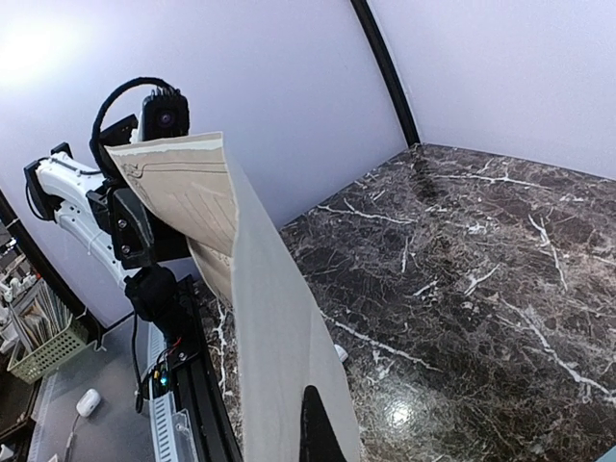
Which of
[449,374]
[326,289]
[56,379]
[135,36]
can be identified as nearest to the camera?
[449,374]

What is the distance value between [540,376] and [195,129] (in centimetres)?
74.5

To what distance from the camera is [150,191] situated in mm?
164

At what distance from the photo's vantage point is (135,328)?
0.64 meters

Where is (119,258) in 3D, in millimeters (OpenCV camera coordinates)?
(-150, 22, 248)

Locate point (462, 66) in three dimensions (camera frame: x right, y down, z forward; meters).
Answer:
(0.361, -0.364, 0.606)

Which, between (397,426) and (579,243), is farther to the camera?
(579,243)

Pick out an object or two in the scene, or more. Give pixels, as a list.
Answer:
- sheet (269,317)

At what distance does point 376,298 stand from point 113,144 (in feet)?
1.27

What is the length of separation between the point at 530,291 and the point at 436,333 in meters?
0.13

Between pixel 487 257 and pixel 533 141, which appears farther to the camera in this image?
pixel 533 141

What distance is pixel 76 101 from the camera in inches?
22.10

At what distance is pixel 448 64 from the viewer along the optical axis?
63.8 centimetres

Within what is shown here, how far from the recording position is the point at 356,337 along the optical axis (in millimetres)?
414

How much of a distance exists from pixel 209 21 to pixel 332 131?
1.346 feet

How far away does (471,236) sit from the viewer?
469 millimetres

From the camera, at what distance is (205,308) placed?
62.9 cm

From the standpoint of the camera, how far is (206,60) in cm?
65.0
